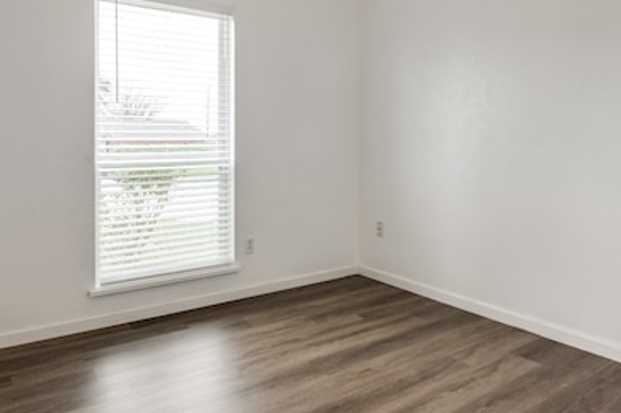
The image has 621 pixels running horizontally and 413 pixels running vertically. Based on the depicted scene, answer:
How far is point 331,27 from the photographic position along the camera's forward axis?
13.6ft

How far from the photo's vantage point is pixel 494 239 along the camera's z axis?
3.36 meters

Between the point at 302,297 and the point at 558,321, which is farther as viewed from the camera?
the point at 302,297

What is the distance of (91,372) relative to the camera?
274 centimetres

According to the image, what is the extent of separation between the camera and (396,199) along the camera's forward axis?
412cm

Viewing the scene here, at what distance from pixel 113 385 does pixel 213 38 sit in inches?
91.9

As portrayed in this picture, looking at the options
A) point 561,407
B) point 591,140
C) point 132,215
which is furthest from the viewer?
point 132,215

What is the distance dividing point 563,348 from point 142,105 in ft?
9.93

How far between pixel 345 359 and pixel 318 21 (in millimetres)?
2691

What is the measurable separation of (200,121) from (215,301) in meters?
1.32

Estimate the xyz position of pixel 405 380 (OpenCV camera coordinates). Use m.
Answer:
(0.49, 0.87, 2.60)

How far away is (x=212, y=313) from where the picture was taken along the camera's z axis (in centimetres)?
360

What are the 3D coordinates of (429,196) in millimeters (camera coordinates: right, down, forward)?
(921, -86, 3817)

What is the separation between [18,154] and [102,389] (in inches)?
57.0

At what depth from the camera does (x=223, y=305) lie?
3.76 metres

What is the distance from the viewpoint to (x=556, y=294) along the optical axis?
120 inches

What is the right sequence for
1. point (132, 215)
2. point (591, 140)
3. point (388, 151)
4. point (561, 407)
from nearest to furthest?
point (561, 407) < point (591, 140) < point (132, 215) < point (388, 151)

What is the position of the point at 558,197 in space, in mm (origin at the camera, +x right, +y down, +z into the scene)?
(1503, -57, 2970)

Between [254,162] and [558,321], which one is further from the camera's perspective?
[254,162]

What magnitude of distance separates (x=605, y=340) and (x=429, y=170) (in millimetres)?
1601

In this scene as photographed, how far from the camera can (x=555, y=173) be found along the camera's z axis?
2967 millimetres

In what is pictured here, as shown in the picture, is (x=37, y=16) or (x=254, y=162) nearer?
(x=37, y=16)

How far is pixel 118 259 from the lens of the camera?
3.38 m
